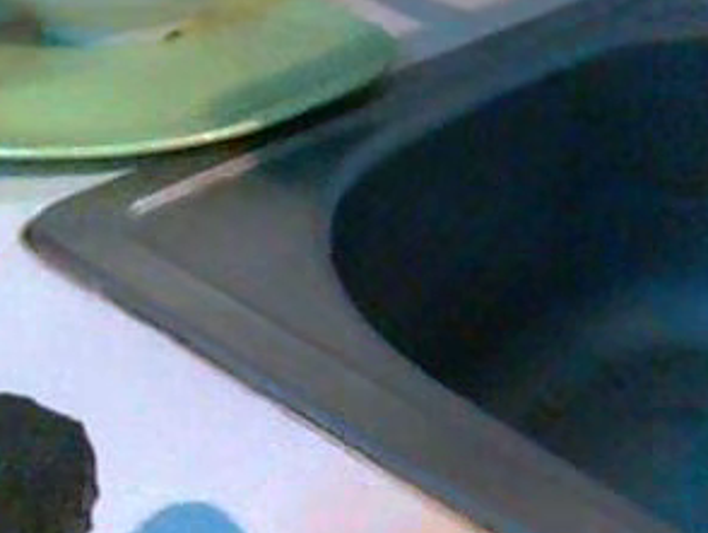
Query: depth of pixel (61, 54)
Result: 380 millimeters
Query: Distance of pixel (249, 507) from the lens?
Result: 192 millimeters
Query: How far back from pixel (215, 498) is pixel (32, 249) along the optical axis?
Result: 79 millimeters
Query: Work out whether pixel (439, 507) or pixel (111, 15) is the more distant one.
Result: pixel (111, 15)
Query: how far is it pixel (205, 230) to pixel (439, 507)
Result: 125 millimeters
Query: Check: pixel (205, 230) nearer than 500 millimeters to camera? Return a boolean.
Result: true
